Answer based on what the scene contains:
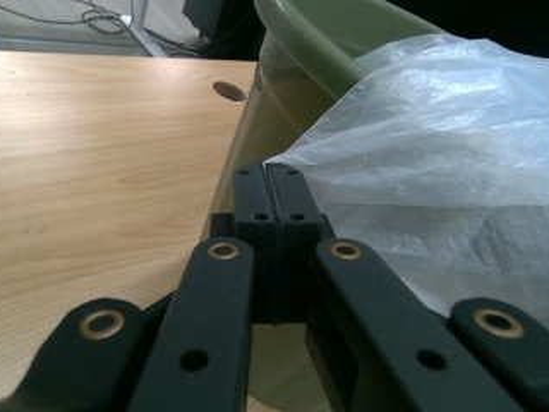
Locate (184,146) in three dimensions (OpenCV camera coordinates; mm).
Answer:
(-95, -62, 382)

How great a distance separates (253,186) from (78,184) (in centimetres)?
24.0

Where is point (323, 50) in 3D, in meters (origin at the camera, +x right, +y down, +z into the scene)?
(0.014, -0.045, 0.109)

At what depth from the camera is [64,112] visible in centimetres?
33.8

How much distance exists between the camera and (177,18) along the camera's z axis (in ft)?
7.574

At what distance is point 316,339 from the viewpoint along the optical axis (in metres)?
0.079

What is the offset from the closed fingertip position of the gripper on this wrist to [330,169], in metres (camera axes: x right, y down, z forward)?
(0.021, -0.006, 0.003)

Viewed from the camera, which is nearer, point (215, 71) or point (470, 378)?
point (470, 378)

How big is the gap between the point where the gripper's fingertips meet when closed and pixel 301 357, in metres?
0.118

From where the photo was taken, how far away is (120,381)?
0.164 ft

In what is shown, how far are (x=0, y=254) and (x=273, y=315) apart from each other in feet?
0.703

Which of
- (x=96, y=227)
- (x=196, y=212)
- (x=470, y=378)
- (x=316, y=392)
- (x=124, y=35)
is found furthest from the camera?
(x=124, y=35)

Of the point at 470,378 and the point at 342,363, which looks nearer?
the point at 470,378

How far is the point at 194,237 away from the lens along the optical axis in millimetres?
301

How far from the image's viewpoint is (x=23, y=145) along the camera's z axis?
288 millimetres

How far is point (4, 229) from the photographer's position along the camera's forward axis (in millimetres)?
232

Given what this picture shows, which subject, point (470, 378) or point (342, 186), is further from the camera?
point (342, 186)

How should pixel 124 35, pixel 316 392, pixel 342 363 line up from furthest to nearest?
pixel 124 35, pixel 316 392, pixel 342 363

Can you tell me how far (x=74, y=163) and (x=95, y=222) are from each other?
6.6 cm

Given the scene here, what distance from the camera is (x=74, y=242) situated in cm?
24.8

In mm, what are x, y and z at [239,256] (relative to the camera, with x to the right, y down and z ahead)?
(-7, 10, 74)

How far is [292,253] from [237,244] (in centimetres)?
1.5

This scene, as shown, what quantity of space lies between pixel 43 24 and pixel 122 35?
369 millimetres

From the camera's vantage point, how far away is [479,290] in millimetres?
102

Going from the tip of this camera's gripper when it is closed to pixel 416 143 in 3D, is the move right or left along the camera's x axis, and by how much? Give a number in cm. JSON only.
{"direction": "right", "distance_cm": 4.4}

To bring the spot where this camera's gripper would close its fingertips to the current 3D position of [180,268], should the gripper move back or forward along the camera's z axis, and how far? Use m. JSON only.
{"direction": "forward", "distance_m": 0.167}

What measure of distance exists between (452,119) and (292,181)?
0.049 meters
